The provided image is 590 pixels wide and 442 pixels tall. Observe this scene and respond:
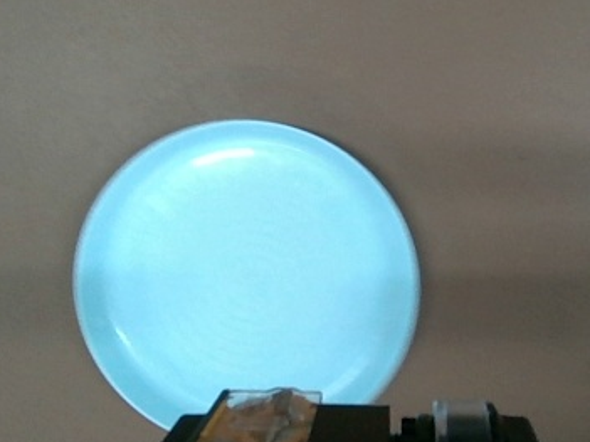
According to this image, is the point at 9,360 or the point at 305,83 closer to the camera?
the point at 305,83

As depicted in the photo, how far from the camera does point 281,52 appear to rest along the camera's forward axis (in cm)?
36.4

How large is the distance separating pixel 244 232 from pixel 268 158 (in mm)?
44

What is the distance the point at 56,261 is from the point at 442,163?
22.6 cm

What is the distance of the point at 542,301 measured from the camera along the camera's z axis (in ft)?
1.22

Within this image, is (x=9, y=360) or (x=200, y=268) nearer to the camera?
(x=200, y=268)

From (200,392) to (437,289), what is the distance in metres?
0.15

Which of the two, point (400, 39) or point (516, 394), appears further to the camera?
point (516, 394)

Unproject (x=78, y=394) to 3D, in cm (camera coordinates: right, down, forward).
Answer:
(-12.5, 10.1, 40.2)

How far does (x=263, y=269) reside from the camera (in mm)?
375

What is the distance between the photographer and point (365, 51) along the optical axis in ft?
1.18

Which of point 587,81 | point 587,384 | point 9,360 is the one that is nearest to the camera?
point 587,81

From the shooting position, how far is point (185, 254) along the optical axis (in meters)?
0.38

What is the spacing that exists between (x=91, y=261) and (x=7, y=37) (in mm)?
128

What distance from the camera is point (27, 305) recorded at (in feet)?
1.30

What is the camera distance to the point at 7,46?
0.38 m

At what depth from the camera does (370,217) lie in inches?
14.21

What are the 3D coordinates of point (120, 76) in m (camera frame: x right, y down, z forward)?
(-0.094, -0.079, 0.373)

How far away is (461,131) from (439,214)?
1.92 inches

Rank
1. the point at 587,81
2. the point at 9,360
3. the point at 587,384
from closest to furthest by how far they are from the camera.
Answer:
the point at 587,81 → the point at 587,384 → the point at 9,360

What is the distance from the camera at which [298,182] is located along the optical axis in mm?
365

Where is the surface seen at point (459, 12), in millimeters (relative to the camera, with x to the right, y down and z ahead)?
(91, -116, 353)

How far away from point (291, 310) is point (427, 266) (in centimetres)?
8.2
